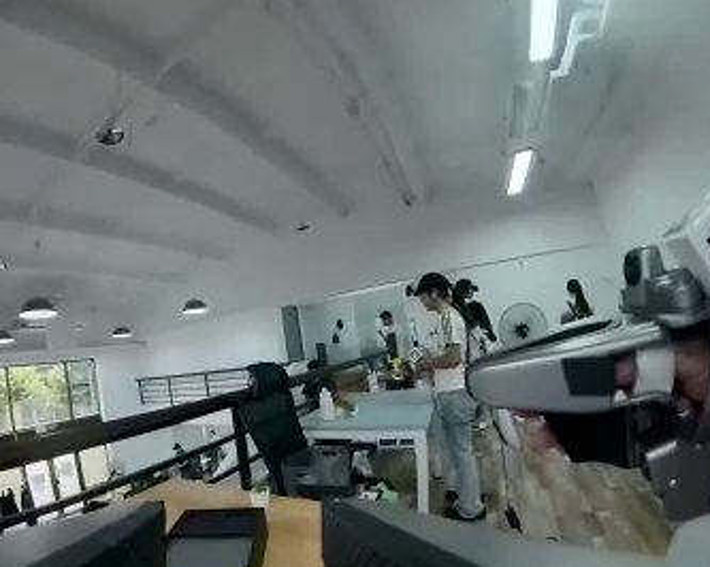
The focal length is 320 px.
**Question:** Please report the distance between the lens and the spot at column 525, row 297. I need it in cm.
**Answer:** 554.6 cm.

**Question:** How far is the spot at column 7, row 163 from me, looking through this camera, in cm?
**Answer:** 224.0 cm.

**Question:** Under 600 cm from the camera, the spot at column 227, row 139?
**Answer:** Yes.

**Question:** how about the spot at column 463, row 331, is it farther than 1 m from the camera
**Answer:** Yes.

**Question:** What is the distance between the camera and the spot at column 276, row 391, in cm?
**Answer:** 157.8 cm.

